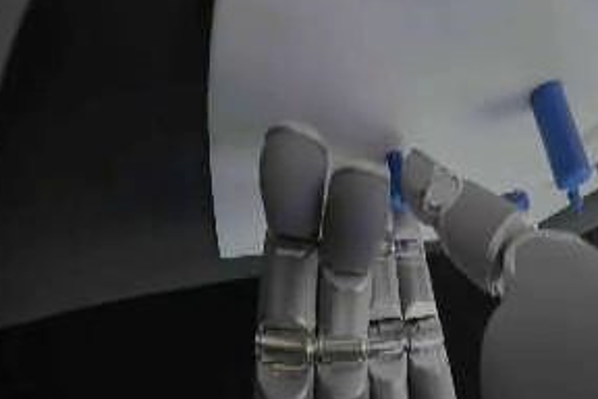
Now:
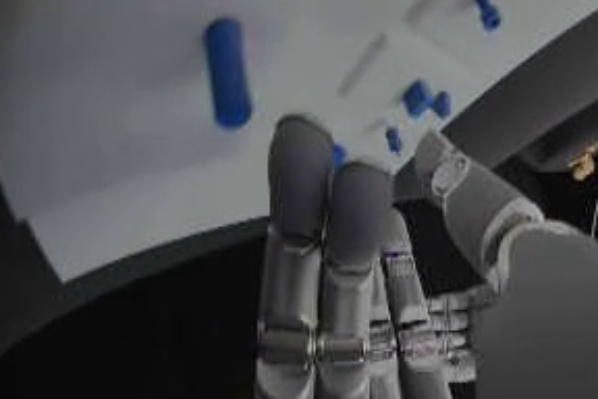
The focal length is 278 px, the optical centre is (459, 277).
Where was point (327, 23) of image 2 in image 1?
[589, 99]
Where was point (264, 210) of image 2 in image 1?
[438, 236]
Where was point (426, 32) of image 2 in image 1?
out of view
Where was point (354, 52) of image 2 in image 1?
[589, 125]
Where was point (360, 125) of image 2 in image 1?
[551, 180]
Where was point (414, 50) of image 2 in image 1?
out of view
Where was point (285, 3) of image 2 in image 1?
[578, 75]
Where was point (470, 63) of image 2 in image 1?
out of view
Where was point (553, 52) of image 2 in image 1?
out of view
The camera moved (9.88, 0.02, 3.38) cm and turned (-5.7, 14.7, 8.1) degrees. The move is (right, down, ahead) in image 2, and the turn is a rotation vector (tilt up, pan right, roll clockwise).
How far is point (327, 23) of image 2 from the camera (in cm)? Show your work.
Same point in image 1: (589, 99)
Lens distortion: too large to triangulate
Estimated depth: about 11.7 cm
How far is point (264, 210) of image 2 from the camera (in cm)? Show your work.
Same point in image 1: (438, 236)
Lens distortion: too large to triangulate
Estimated depth: about 24.6 cm
